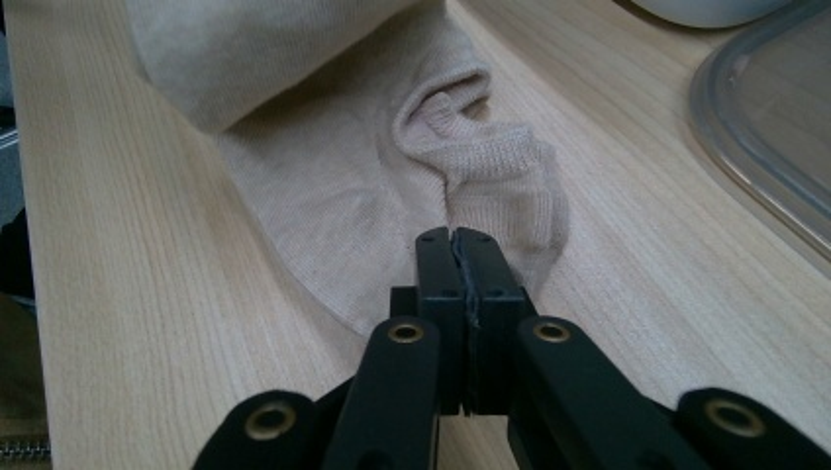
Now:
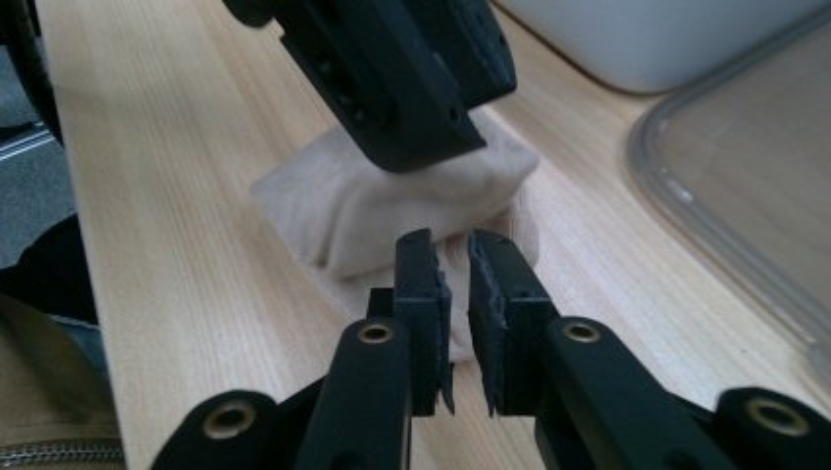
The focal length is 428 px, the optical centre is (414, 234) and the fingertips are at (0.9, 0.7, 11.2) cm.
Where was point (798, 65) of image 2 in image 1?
out of view
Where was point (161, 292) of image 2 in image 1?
[110, 280]
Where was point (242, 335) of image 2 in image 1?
[200, 333]
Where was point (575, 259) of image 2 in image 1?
[619, 240]
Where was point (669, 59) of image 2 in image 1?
out of view
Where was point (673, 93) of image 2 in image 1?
[751, 26]
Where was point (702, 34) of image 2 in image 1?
out of view
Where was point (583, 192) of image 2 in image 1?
[630, 156]
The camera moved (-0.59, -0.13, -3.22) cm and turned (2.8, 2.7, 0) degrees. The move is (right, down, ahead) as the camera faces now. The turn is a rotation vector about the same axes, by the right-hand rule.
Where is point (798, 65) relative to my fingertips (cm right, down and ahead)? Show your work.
In image 1: out of view, so can't triangulate
Depth by eye ≈ 18.9 cm
Right of the camera = (x − centre x) × depth / focal length = (798 − 414) × 18.9 / 428 = 17.0 cm
Down from the camera = (y − centre y) × depth / focal length = (65 − 234) × 18.9 / 428 = -7.5 cm
From the fingertips = (right, down, depth) − fingertips = (17.0, -7.5, 18.9) − (0.9, 0.7, 11.2) = (16.1, -8.2, 7.7) cm
Between the fingers? no
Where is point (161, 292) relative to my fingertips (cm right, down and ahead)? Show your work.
In image 1: (110, 280)
Lens distortion: small
With the camera's turn undone = (110, 280) rotated by (-2.8, -2.7, 0) degrees = (76, 303)
Parallax in x = 76 − 161 = -85 px
Pixels from centre = 76 − 414 = -338 px
Depth = (focal length × move right − pixels from centre × move ahead) / parallax = (428 × (-0.59) − (-338) × (-3.22)) / (-85) = (-252.52 − 1088.36) / (-85) = -1340.88 / (-85) = 15.8 cm
Right of the camera = (x − centre x) × depth / focal length = (161 − 414) × 15.8 / 428 = -9.3 cm
Down from the camera = (y − centre y) × depth / focal length = (292 − 234) × 15.8 / 428 = 2.1 cm
From the fingertips = (right, down, depth) − fingertips = (-9.3, 2.1, 15.8) − (0.9, 0.7, 11.2) = (-10.2, 1.4, 4.6) cm
Between the fingers? no
